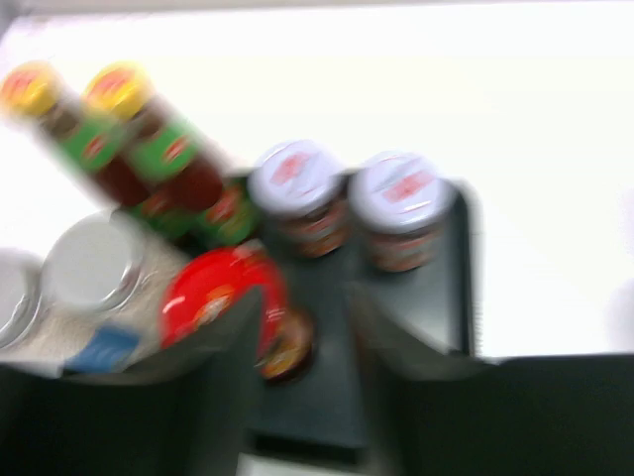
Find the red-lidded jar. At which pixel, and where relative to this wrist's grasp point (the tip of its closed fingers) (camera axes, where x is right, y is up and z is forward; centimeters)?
(213, 293), offset (-5.2, -0.9, 6.3)

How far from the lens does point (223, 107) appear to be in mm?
456

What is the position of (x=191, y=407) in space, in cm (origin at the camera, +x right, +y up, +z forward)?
(-2.0, -2.6, 6.1)

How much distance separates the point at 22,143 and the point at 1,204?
9.1cm

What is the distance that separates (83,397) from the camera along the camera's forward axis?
0.039 meters

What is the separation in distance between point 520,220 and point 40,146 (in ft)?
1.839

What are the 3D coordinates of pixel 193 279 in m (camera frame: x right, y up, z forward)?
(-0.069, -0.021, 0.216)

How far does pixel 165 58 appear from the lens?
1.679ft

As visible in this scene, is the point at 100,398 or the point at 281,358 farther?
the point at 281,358

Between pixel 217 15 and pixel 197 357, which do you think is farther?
pixel 217 15

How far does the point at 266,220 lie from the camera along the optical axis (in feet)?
1.255

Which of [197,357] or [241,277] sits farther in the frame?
[241,277]

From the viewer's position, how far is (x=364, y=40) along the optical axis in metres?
0.458

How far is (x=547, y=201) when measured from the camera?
1.115 ft

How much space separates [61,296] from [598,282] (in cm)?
37.7

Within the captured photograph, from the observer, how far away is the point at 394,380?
2.27 inches

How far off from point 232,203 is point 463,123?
0.791ft

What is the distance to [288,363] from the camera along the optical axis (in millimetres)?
273
